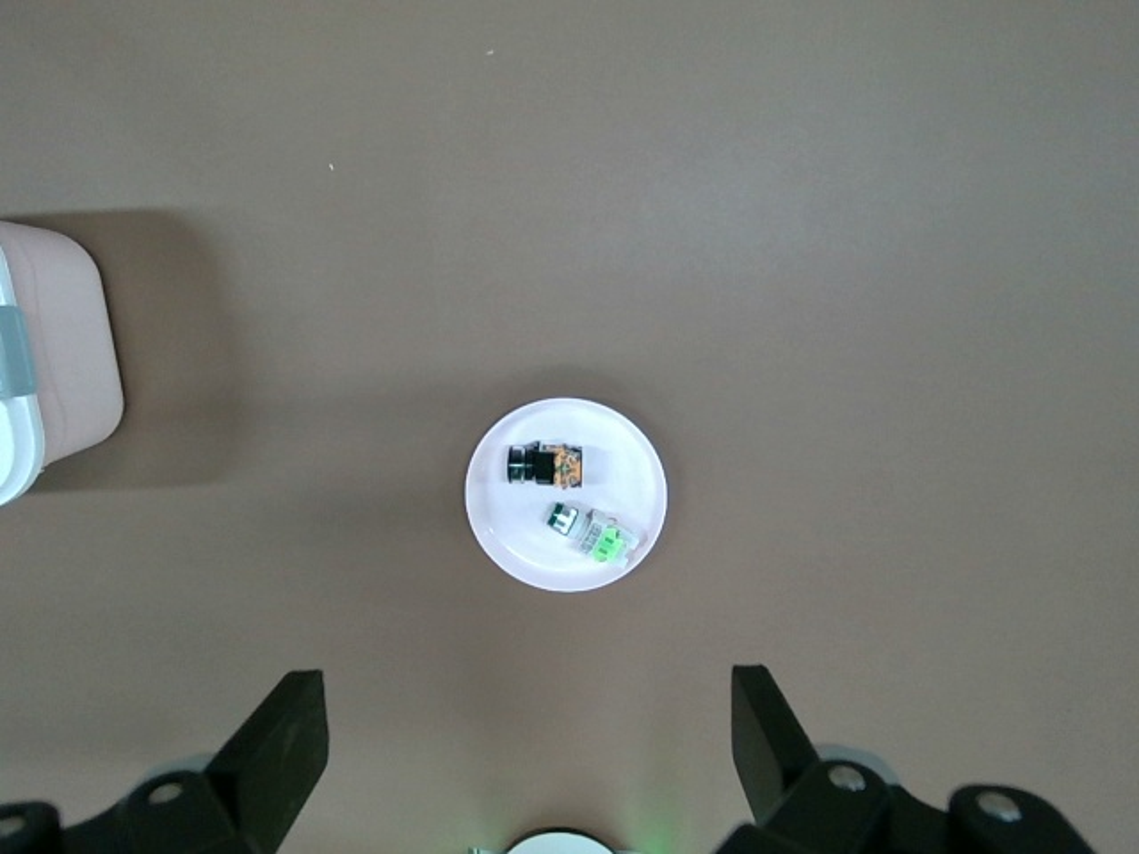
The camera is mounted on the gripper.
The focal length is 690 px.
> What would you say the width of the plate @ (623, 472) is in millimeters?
182
